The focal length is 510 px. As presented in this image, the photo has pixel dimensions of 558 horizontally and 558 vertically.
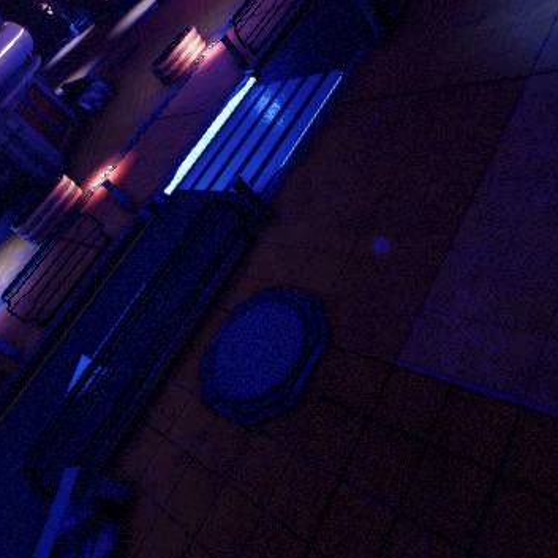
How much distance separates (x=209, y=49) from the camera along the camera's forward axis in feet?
56.6

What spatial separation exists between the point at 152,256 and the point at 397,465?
24.2 feet

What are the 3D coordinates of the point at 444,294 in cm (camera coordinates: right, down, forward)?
(197, 15, 626)

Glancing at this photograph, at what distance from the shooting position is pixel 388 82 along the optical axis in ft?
31.6

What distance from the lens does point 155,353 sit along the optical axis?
9027 millimetres

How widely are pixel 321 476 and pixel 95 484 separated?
3074 millimetres

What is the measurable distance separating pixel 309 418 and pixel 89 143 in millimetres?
16227

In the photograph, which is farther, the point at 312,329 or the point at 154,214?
the point at 154,214

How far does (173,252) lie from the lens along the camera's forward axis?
785cm

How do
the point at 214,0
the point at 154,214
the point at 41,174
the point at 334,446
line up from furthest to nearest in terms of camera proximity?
the point at 214,0 → the point at 41,174 → the point at 154,214 → the point at 334,446

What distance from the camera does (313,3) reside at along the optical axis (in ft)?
48.9

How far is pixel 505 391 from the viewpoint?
17.3ft

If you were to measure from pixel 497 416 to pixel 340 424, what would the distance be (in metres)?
1.67

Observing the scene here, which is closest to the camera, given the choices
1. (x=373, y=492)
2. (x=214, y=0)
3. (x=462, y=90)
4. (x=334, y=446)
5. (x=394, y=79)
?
(x=373, y=492)

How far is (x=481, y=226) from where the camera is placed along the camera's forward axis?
653 cm

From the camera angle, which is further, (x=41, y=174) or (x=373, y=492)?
(x=41, y=174)

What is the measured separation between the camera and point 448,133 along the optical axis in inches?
310

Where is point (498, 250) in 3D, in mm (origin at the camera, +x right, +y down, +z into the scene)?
(2593, -373, 6201)

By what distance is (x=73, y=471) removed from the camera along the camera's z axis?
669cm

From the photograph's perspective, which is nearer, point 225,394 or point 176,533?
point 176,533

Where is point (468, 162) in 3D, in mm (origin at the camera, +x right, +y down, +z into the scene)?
(2691, -1705, 7286)

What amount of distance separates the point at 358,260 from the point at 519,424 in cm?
305

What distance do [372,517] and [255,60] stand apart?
497 inches
